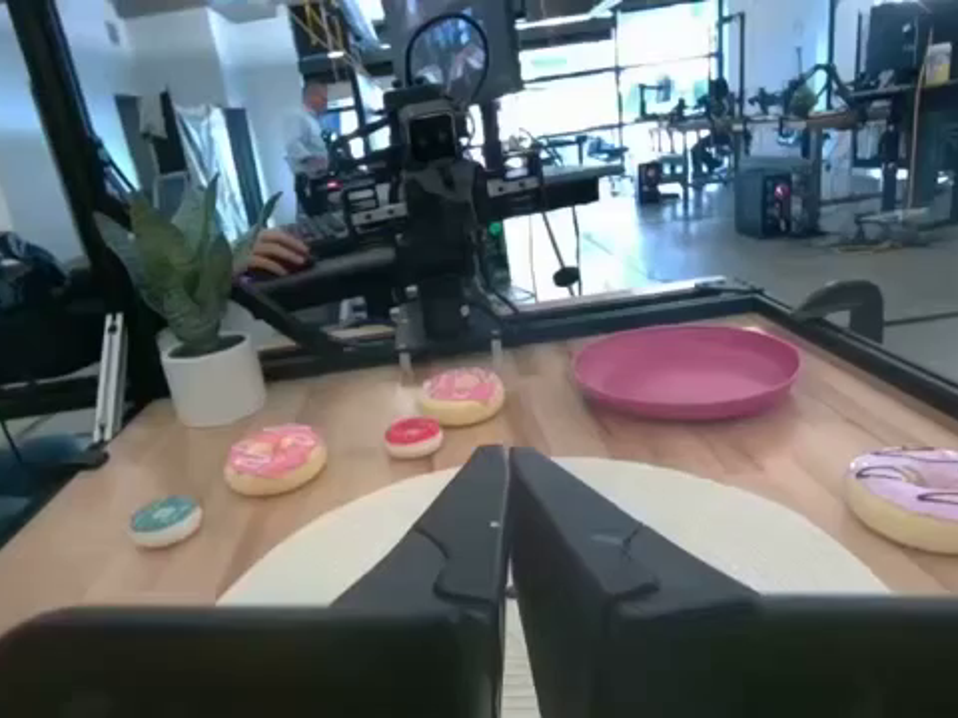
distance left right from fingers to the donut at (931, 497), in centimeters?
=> Right by 25 cm
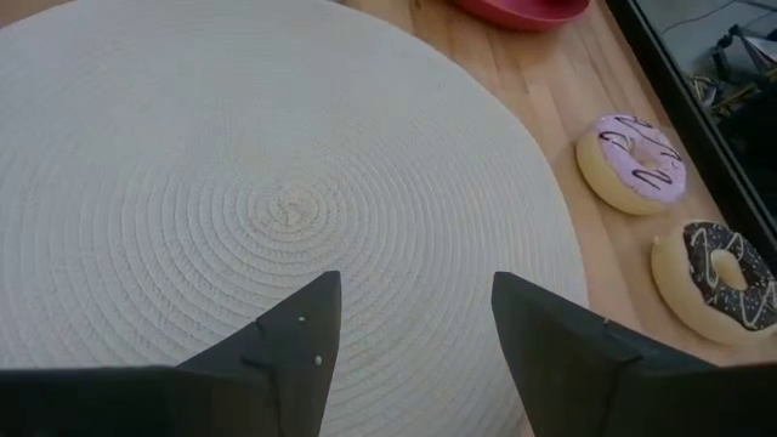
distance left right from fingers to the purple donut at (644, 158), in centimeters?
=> Right by 18 cm
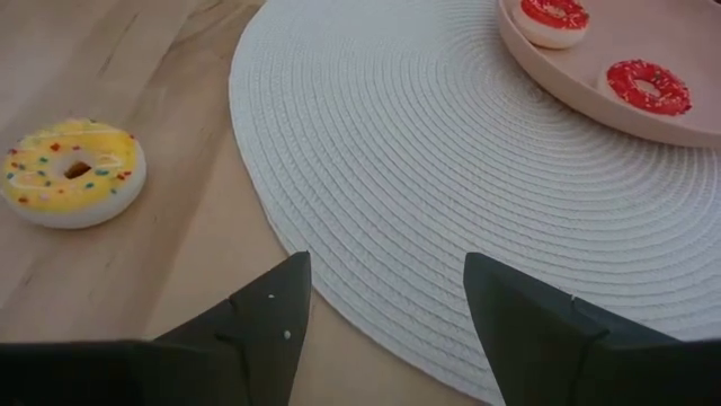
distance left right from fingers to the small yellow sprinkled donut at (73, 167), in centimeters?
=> Left by 12 cm
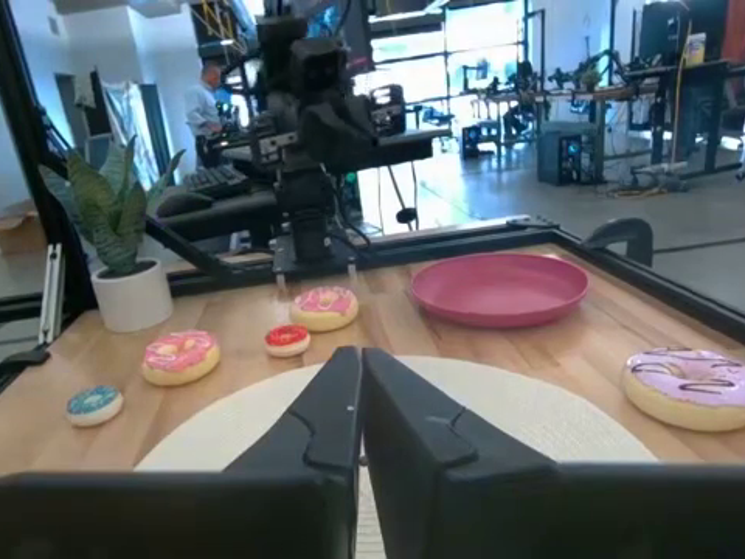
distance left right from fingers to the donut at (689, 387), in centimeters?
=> Right by 25 cm
